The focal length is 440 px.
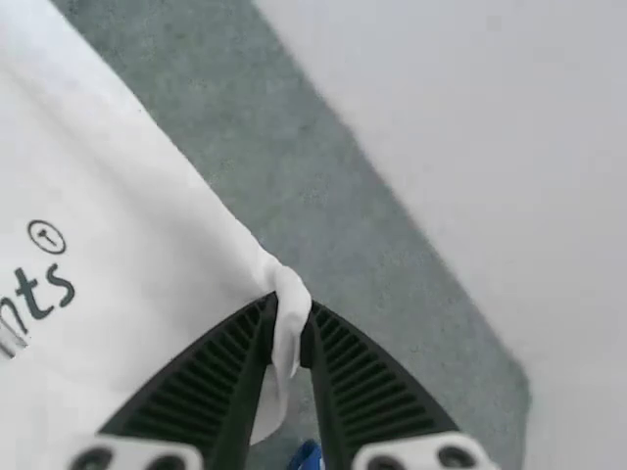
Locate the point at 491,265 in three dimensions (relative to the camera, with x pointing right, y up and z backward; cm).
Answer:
(16.7, -3.0, -43.9)

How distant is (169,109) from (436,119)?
202mm

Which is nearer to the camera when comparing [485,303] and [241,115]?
[241,115]

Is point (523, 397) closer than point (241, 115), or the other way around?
point (241, 115)

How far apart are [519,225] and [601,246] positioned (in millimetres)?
67

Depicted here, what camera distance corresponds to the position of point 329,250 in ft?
1.092

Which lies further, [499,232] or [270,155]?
[499,232]

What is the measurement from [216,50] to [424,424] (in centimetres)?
28.2

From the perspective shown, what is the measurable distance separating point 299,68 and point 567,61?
0.191 metres

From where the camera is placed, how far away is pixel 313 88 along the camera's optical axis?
36.0 centimetres

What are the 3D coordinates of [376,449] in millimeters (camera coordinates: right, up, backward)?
(9, -37, -76)

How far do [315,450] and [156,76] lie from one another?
24.3 cm

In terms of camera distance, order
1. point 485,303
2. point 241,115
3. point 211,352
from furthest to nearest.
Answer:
1. point 485,303
2. point 241,115
3. point 211,352

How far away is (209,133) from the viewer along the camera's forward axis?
276 mm

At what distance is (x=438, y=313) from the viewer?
1.411 feet

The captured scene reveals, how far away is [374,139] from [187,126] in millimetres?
169

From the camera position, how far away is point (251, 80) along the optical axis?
31.5cm

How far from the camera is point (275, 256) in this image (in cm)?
29.0

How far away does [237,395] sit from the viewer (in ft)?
0.304

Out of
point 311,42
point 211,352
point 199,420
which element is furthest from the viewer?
point 311,42

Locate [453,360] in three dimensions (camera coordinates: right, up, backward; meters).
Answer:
(0.127, -0.122, -0.431)

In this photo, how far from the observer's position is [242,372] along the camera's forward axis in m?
0.099

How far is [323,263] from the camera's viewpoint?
32.4cm
